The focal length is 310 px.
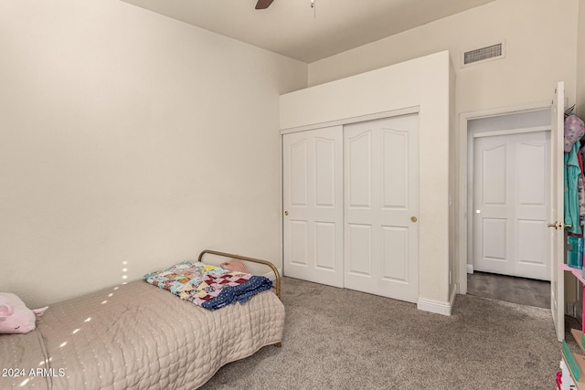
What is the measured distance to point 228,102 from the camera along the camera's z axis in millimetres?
3512

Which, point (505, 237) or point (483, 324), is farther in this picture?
point (505, 237)

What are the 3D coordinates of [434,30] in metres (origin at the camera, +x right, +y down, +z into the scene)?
(1.56, -1.80, 3.37)

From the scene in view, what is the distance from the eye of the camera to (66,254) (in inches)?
95.5

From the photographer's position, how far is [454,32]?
3.25 m

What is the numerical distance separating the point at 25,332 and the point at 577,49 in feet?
15.2

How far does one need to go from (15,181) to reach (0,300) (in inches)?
33.5

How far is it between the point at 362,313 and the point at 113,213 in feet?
8.01

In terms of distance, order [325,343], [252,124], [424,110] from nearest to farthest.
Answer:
[325,343] < [424,110] < [252,124]

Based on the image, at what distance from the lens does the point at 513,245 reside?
13.9 ft

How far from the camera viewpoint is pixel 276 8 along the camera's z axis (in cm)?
295

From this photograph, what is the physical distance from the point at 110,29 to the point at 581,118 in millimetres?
4116

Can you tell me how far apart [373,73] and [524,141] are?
2.46m

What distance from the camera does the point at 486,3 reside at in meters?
3.03

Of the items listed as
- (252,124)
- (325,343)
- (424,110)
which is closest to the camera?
(325,343)

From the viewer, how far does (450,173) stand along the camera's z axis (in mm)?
2996

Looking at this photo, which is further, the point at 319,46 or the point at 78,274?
the point at 319,46

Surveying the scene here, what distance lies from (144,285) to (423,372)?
223 cm

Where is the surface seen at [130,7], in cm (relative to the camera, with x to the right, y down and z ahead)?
(-145, -168, 275)

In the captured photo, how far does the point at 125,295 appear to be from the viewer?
2.35 metres

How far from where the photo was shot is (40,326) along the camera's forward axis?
186 cm

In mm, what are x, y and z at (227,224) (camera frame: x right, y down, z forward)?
(-750, 336, 3523)

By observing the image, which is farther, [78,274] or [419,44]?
[419,44]
